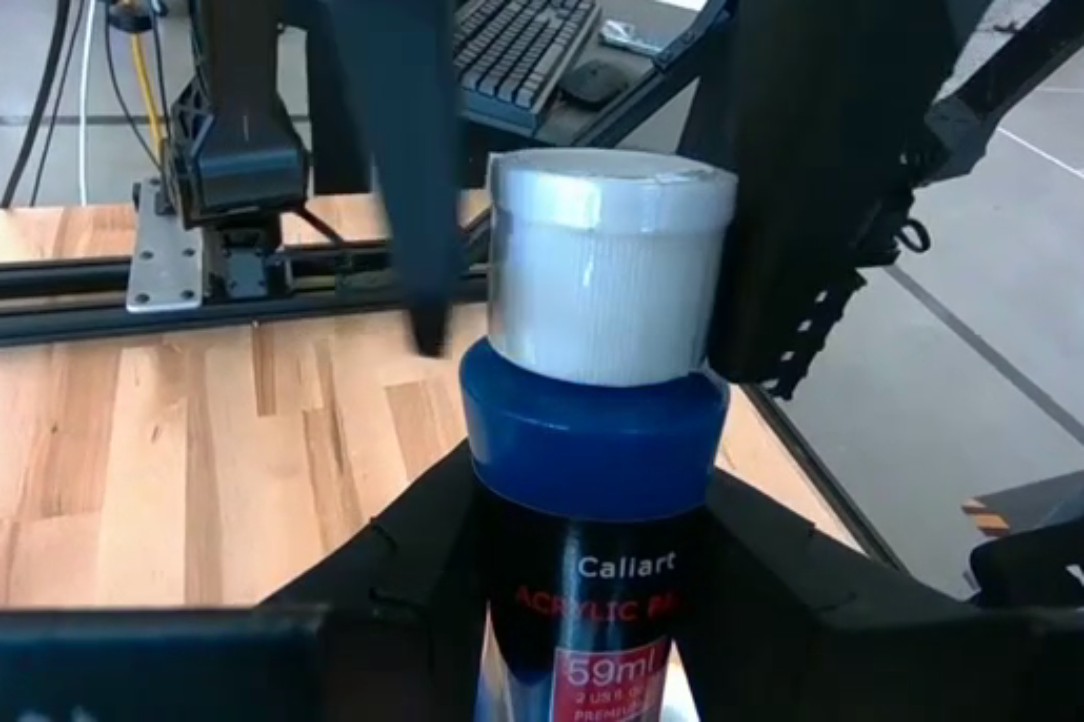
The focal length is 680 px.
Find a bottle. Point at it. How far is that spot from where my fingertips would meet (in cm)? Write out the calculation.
Where the fingertips would meet: pixel (572, 468), depth ≈ 11.0 cm
Bottle: pixel (594, 398), depth ≈ 7.3 cm
Ahead = object depth − fingertip depth = 7.3 − 11.0 = -3.7 cm
Right of the fingertips ≈ -0.1 cm
Down from the fingertips ≈ -1.4 cm
Total distance = √(ahead² + right² + down²) = √((-3.7)² + (-0.1)² + (-1.4)²) = 4.0 cm
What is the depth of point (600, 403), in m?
0.073
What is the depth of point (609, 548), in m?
0.075
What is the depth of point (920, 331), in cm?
211.6
